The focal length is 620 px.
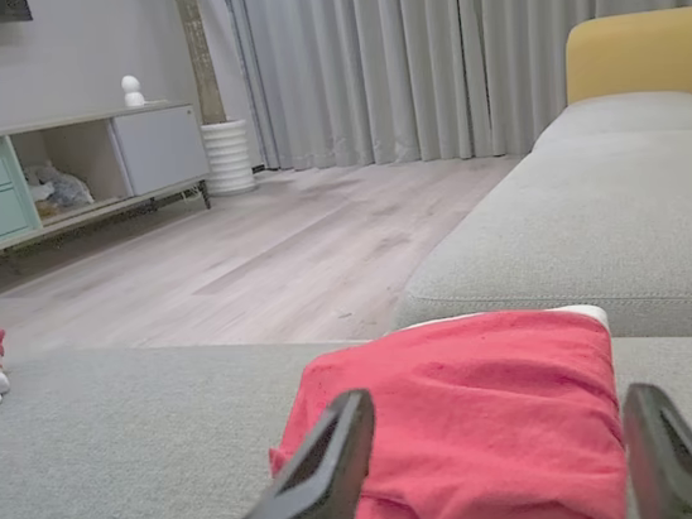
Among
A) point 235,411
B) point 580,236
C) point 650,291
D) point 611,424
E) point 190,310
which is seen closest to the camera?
point 611,424

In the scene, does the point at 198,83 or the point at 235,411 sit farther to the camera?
the point at 198,83

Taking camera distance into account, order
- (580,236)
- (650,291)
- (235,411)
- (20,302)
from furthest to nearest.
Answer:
(20,302) > (580,236) > (650,291) > (235,411)

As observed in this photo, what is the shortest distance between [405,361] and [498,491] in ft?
0.332

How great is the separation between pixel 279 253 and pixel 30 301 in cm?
77.3

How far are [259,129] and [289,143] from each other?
0.212 metres

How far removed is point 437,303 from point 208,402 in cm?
31.4

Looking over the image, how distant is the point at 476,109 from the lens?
12.167ft

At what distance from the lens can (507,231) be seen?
0.784m

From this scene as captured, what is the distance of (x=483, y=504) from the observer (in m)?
0.220

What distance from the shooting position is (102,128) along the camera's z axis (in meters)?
2.829

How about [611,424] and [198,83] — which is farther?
[198,83]

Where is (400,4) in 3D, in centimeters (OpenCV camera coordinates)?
(32.3, -140.5, 372.4)

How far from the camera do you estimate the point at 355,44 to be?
389.0cm

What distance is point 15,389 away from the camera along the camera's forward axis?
526mm

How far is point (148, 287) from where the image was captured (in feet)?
7.063

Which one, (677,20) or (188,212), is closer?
(677,20)

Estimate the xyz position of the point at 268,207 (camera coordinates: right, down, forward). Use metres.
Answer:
(-0.345, -0.229, 3.136)

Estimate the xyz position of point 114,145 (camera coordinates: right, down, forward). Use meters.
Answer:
(-0.893, -0.433, 2.831)

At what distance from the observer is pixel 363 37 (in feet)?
12.664

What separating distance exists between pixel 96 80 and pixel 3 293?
48.69 inches

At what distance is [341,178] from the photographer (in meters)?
3.653

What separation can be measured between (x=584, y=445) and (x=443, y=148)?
370.0 centimetres
